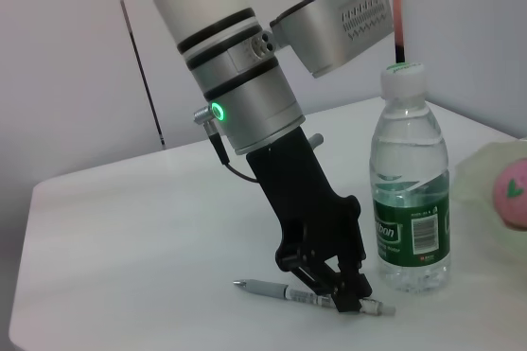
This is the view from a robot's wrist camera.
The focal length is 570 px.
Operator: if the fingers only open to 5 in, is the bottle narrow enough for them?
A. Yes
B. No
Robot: A
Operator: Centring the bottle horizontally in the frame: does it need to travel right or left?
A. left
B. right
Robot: A
